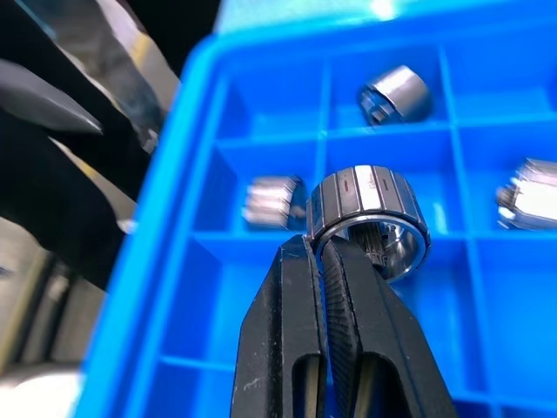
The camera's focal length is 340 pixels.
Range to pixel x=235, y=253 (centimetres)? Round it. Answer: 15 cm.
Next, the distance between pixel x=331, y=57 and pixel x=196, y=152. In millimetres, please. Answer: 77 mm.
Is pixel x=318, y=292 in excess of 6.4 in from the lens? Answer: No.
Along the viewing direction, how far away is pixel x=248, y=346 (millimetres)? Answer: 63 mm.
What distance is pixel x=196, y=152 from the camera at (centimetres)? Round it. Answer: 16 cm.
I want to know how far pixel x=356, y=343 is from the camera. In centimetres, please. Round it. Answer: 6 cm.
